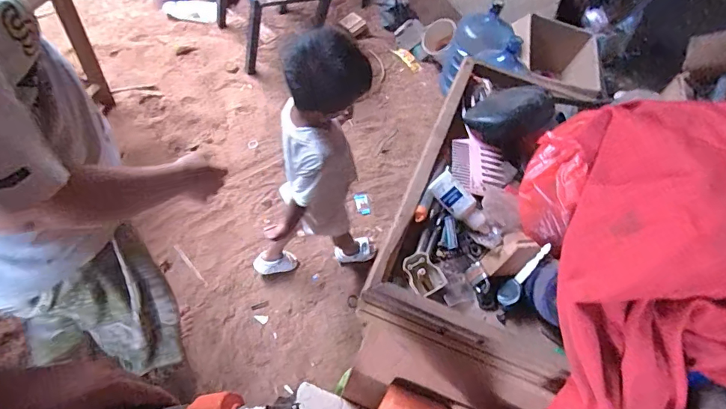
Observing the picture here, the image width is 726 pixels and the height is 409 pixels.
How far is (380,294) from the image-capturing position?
0.42m

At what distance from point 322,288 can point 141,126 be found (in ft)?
3.27

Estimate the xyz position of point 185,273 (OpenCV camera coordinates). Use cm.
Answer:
(-60.4, 23.3, 148.9)

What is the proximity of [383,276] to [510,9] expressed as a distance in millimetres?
2101

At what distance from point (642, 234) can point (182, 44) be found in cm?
210.4

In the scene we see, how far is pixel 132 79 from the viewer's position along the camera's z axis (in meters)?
1.92

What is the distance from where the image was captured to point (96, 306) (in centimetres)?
79.8

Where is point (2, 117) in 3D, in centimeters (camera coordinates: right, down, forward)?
(-34.5, -8.4, 42.0)

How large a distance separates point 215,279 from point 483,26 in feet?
4.91

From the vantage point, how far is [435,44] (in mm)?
2180

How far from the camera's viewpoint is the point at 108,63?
1.93 meters

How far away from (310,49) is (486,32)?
1.30 m

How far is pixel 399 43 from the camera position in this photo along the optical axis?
2.27 metres

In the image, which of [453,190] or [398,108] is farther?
[398,108]

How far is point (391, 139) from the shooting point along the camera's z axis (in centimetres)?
197.6

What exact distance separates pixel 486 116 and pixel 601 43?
1.97 metres

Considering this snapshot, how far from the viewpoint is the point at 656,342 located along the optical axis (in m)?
0.35

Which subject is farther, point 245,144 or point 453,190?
point 245,144

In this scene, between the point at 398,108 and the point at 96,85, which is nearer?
the point at 96,85

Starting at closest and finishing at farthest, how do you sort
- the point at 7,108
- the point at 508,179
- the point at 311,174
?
the point at 7,108 < the point at 508,179 < the point at 311,174

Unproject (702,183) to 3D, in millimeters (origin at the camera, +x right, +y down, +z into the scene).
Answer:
(254, -16, 327)

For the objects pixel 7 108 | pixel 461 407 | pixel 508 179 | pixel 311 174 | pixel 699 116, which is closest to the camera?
pixel 699 116

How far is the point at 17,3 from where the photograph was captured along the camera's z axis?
0.51m
